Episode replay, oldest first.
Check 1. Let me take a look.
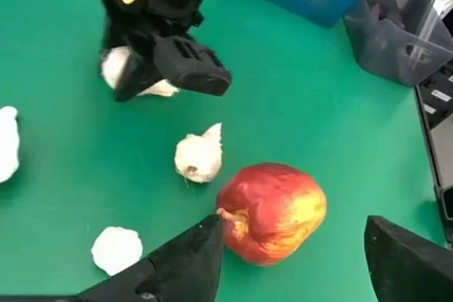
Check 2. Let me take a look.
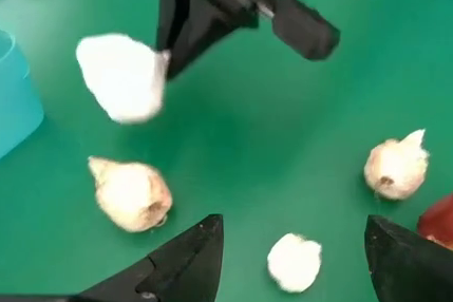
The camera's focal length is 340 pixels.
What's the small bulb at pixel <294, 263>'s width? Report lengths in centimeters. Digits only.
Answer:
3.1
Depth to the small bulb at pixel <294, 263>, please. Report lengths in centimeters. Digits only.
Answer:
19.9
